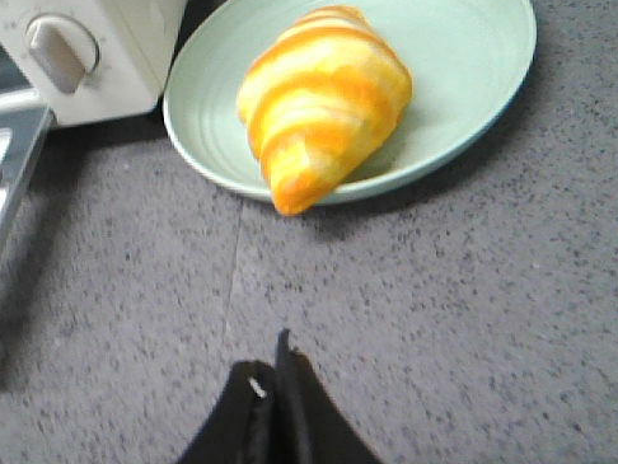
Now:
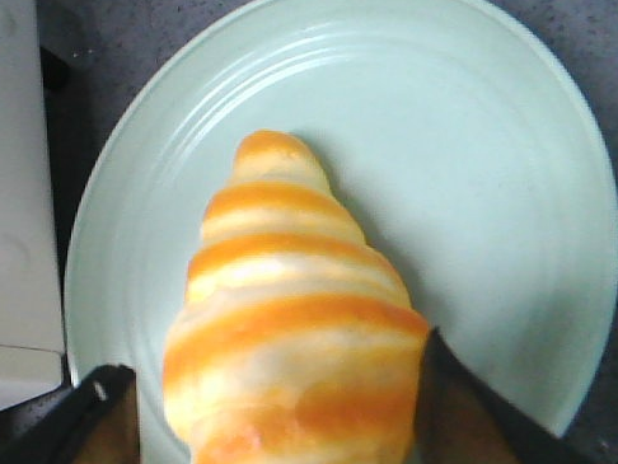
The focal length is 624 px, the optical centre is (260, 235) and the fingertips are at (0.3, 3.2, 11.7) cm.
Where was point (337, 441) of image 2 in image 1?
[347, 99]
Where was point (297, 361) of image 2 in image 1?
[341, 50]
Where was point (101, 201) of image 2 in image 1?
[218, 25]
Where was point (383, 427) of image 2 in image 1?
[373, 108]
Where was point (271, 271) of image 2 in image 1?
[338, 20]
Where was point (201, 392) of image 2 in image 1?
[275, 65]
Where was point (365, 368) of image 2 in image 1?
[375, 72]
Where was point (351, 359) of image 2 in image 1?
[370, 62]
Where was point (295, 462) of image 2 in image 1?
[321, 99]
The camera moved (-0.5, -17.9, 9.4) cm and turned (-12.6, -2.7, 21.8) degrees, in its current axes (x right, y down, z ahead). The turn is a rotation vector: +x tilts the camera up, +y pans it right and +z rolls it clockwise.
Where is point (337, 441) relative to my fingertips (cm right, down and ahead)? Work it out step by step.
In image 1: (347, 99)
Lens distortion: small
Without the rotation = (347, 99) rotated by (12.6, 2.7, -21.8) degrees = (296, -84)
Disparity in y = -84 - 441 = -525 px
Pixels from centre = -84 - 235 = -319 px
Depth = (focal length * move down - pixels from centre * move ahead) / disparity = (624 * (-17.9) - (-319) * 9.4) / (-525) = (-11169.6 - (-2998.6)) / (-525) = -8171 / (-525) = 15.6 cm
Right of the camera = (x - centre x) * depth / focal length = (337 - 260) * 15.6 / 624 = 1.9 cm
Down from the camera = (y - centre y) * depth / focal length = (441 - 235) * 15.6 / 624 = 5.1 cm
From the fingertips = (right, down, depth) - fingertips = (1.9, 5.1, 15.6) - (0.3, 3.2, 11.7) = (1.6, 1.9, 3.9) cm
Between the fingers? no
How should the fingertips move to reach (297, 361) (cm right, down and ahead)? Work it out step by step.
In image 1: (341, 50)
Lens distortion: small
Without the rotation = (341, 50) rotated by (12.6, 2.7, -21.8) degrees = (270, -136)
Disparity in y = -136 - 361 = -497 px
Pixels from centre = -136 - 235 = -371 px
Depth = (focal length * move down - pixels from centre * move ahead) / disparity = (624 * (-17.9) - (-371) * 9.4) / (-497) = (-11169.6 - (-3487.4)) / (-497) = -7682.2 / (-497) = 15.5 cm
Right of the camera = (x - centre x) * depth / focal length = (297 - 260) * 15.5 / 624 = 0.9 cm
Down from the camera = (y - centre y) * depth / focal length = (361 - 235) * 15.5 / 624 = 3.1 cm
From the fingertips = (right, down, depth) - fingertips = (0.9, 3.1, 15.5) - (0.3, 3.2, 11.7) = (0.6, -0.1, 3.8) cm
Between the fingers? no
